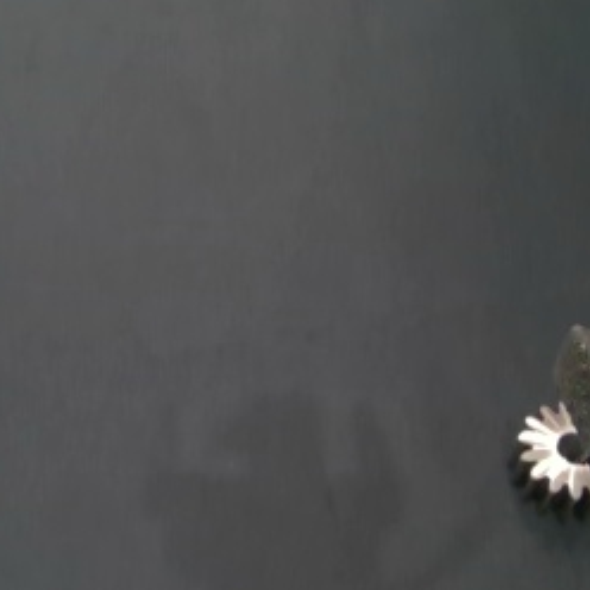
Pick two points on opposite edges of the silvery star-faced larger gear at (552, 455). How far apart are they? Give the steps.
True size ≈ 4.1 cm
Edges: (537, 417), (569, 496)
Size in the image = sqrt((569 - 537)^2 + (496 - 417)^2) = 85 px
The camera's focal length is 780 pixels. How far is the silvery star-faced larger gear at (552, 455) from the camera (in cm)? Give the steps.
Depth = focal length * true size / size in the image = 780 * 4.1 / 85 = 37.6 cm
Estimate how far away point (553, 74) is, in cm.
51.9
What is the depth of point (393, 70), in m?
0.546
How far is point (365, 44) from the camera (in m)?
0.562
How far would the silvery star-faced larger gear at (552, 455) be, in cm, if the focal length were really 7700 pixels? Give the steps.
Depth = focal length * true size / size in the image = 7700 * 4.1 / 85 = 371.4 cm
